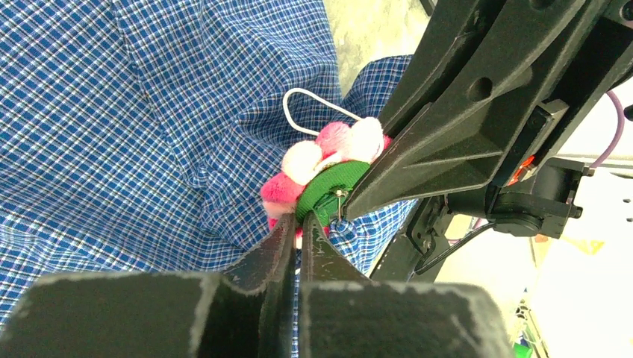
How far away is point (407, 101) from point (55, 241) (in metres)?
0.18

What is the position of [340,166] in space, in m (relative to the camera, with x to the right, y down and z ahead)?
(0.010, -0.006, 0.131)

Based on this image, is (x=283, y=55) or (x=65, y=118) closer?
(x=65, y=118)

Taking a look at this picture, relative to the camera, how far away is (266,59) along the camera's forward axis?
0.775 ft

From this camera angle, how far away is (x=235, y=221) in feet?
0.69

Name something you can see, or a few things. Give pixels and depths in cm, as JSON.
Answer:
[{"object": "brooch", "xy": [329, 168], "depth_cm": 12.8}]

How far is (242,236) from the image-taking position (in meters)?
0.21

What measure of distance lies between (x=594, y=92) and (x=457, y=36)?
5.7 centimetres

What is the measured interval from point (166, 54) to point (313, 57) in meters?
0.11

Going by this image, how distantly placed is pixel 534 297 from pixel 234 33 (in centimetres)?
91.7

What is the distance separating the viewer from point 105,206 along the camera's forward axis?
0.20 m

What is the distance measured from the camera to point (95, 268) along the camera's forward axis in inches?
6.63

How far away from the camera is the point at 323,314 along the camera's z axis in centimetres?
3.2

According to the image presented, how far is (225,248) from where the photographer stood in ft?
0.74

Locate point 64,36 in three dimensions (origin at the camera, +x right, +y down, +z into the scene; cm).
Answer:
(-14.0, -8.1, 17.8)

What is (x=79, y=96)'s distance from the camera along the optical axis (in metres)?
0.18

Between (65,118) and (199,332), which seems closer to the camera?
(199,332)

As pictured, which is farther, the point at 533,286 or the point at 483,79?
the point at 533,286
